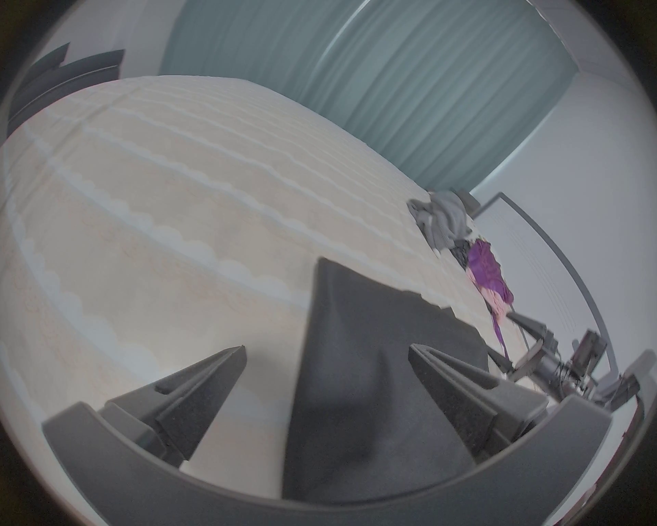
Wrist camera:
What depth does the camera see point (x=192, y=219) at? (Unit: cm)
11.6 centimeters

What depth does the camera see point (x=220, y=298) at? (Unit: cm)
9.9 centimeters

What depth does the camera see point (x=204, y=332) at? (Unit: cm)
8.3 centimeters

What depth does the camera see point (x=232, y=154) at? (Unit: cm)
19.0 centimeters

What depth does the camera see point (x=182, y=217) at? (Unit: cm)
11.2 centimeters

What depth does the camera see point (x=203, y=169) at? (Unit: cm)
15.0 centimeters

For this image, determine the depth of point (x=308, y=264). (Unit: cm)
15.4 centimeters

